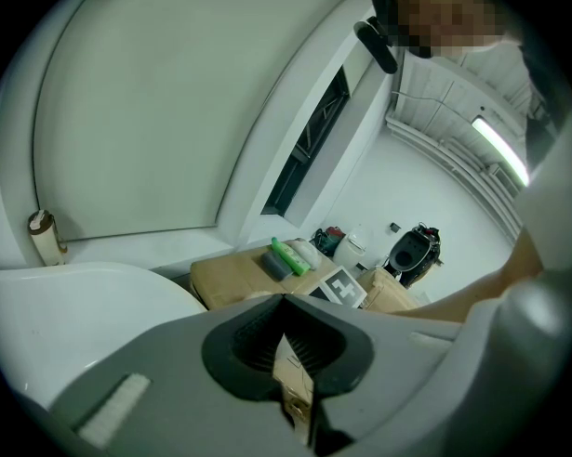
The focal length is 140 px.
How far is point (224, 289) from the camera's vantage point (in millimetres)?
358

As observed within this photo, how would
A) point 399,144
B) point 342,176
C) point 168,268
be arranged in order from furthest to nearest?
point 399,144, point 342,176, point 168,268

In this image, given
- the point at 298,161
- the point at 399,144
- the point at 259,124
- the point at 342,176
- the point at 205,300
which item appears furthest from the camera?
the point at 399,144

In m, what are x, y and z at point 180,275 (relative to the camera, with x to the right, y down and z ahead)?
(-0.447, 0.200, 0.500)

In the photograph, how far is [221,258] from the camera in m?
0.441

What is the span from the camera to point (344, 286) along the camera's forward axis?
7.34 inches

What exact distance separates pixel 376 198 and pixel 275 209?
192.9cm

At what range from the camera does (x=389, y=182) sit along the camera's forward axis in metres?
2.109

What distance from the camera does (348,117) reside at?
105.4 cm

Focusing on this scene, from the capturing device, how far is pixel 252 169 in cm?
59.0

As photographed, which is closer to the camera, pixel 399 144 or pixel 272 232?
pixel 272 232

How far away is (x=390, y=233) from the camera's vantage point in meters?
2.229

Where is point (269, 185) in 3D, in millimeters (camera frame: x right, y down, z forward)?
(-77, -198, 622)

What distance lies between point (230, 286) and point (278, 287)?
173 mm

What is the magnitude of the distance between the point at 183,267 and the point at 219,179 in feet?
1.370

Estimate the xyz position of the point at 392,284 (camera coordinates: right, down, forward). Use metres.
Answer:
(0.642, 0.342, 0.697)

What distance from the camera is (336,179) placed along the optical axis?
143.4 cm

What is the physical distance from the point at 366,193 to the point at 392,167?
690 mm

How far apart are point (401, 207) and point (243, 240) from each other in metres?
2.704

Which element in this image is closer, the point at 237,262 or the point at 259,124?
the point at 237,262

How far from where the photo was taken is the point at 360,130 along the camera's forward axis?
3.669 feet

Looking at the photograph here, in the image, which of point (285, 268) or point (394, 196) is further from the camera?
point (394, 196)

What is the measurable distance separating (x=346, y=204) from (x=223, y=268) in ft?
8.285
